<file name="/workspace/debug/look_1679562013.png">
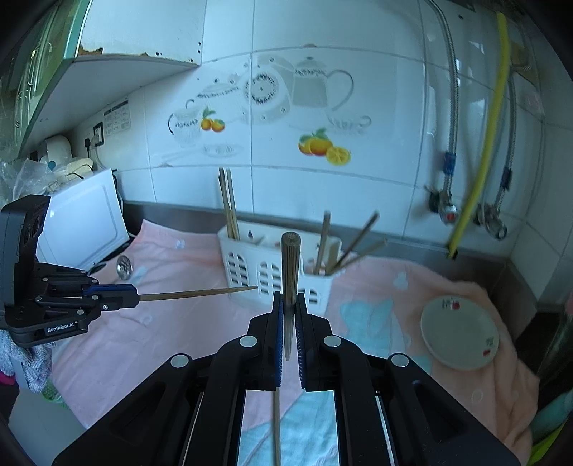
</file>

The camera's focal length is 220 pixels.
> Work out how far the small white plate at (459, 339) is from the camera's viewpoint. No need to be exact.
29 cm
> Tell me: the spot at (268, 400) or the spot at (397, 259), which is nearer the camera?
the spot at (268, 400)
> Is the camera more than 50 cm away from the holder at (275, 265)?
no
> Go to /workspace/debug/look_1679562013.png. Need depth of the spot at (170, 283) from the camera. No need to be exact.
44 cm
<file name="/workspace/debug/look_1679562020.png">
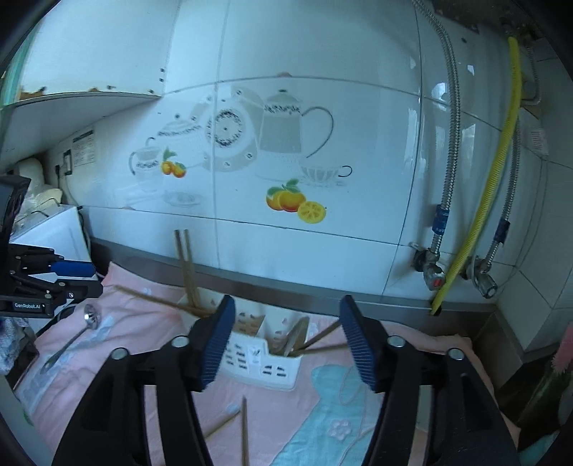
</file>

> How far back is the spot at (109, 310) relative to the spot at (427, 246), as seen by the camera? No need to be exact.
8 cm
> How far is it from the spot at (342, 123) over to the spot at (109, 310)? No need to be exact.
64 cm
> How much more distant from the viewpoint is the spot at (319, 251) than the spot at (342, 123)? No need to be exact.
10 cm
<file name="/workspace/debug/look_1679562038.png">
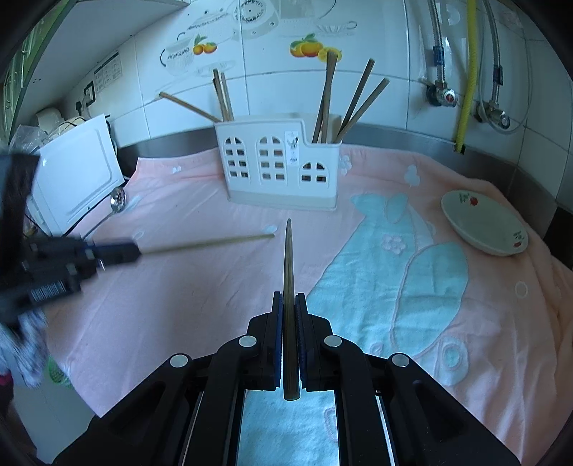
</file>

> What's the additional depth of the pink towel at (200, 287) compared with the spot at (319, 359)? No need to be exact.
16 cm
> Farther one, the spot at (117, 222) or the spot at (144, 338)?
the spot at (117, 222)
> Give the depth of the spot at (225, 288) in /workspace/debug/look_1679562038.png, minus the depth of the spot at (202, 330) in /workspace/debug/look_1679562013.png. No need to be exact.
-11 cm
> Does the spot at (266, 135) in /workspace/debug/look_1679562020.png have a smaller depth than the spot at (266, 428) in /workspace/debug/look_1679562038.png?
no
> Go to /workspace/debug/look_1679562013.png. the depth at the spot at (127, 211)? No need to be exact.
60 cm
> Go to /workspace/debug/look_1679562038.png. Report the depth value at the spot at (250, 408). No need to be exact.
14 cm
